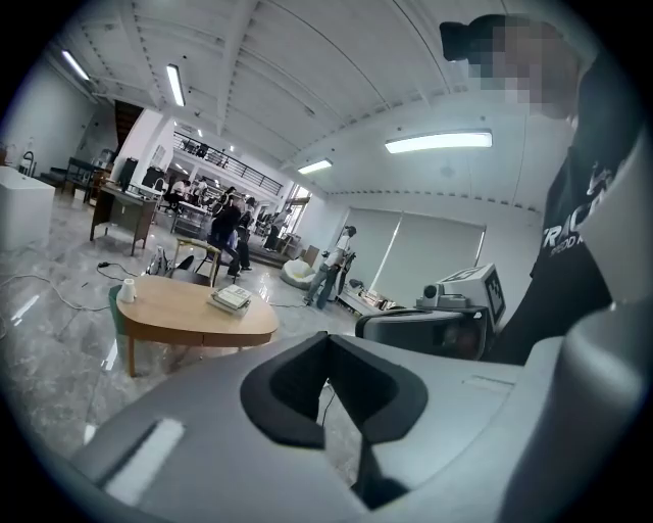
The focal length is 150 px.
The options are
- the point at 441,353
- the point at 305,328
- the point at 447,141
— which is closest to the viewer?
the point at 441,353

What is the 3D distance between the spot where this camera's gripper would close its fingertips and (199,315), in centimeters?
94.8

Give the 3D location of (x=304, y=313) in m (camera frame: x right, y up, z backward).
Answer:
(-0.344, -0.882, -2.440)

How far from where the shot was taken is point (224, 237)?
1.661m

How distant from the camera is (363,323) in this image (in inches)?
5.28

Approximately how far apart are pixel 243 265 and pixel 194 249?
150.1cm

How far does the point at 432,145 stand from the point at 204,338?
97.30 inches

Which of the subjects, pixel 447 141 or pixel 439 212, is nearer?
pixel 447 141

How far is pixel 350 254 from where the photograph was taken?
2.736 meters

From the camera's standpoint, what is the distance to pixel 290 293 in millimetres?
2996

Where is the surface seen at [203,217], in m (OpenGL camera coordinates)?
(-3.152, 1.100, -3.301)

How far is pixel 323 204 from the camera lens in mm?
5330

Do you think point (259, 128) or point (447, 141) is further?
point (259, 128)

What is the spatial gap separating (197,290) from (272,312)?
57.3 cm

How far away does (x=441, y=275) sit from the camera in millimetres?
2493

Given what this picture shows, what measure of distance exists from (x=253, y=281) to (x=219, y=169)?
7375 mm

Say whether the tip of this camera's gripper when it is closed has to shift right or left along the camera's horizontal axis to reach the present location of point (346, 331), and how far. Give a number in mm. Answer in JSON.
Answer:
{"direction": "right", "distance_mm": 336}

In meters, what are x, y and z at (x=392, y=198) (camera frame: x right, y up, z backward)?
(1.618, 1.477, -3.420)

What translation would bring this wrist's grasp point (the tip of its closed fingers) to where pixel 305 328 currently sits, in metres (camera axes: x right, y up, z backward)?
(-0.279, -0.885, -1.871)

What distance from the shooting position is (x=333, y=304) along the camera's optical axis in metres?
3.408

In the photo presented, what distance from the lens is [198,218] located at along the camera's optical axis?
330.9 centimetres

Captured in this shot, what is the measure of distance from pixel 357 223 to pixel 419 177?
6.933ft

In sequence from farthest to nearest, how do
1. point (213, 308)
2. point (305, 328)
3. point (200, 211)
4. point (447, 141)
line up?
point (200, 211)
point (305, 328)
point (447, 141)
point (213, 308)

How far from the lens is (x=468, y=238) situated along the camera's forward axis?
2230 millimetres

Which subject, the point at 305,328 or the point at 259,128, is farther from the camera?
the point at 259,128

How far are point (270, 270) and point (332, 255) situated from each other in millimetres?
2020

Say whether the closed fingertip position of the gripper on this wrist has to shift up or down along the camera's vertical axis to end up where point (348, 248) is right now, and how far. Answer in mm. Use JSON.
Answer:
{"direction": "up", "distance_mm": 250}
